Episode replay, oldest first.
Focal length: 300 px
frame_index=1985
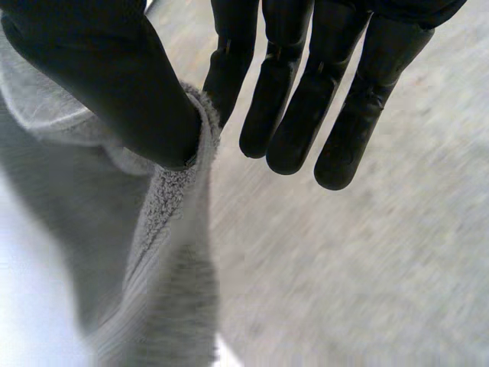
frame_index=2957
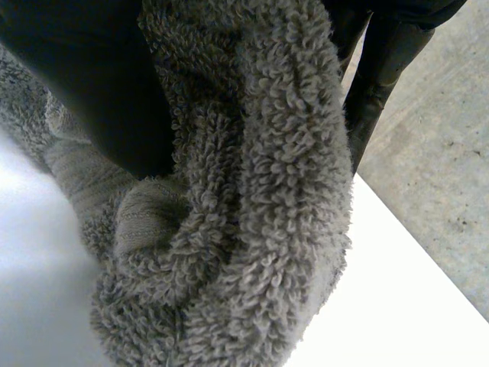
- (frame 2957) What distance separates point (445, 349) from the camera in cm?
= 27.5
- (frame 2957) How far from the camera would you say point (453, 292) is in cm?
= 45.2
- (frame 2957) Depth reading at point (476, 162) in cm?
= 49.0
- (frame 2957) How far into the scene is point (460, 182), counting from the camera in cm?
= 50.2
